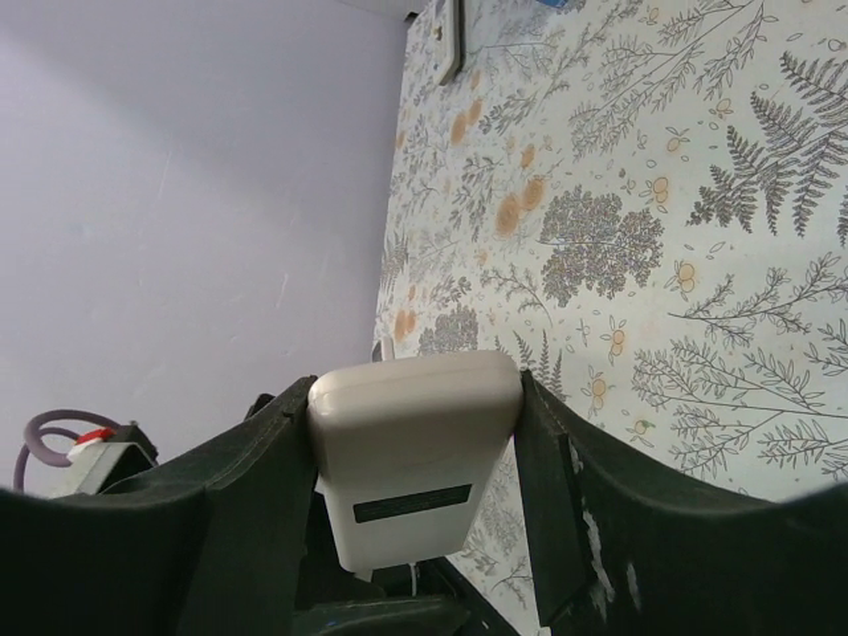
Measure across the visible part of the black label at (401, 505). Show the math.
Actual size ≈ 3.7 cm
Edges: (355, 514), (469, 494)
Size in pixels = √((469 − 355)² + (514 − 494)²) = 116 px
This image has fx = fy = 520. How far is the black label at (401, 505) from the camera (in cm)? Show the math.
Depth = focal length × actual size ÷ size in pixels = 520 × 3.7 ÷ 116 = 16.6 cm
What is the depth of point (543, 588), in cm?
11.0
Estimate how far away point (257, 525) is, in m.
0.09
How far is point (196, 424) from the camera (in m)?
0.76
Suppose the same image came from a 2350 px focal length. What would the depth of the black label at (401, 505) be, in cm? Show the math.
Depth = focal length × actual size ÷ size in pixels = 2350 × 3.7 ÷ 116 = 75.0 cm
